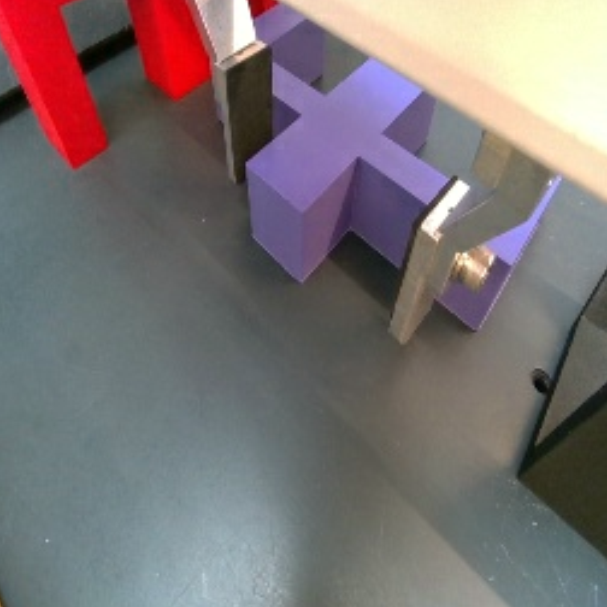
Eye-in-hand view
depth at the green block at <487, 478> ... not visible
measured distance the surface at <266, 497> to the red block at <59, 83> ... 163 millimeters
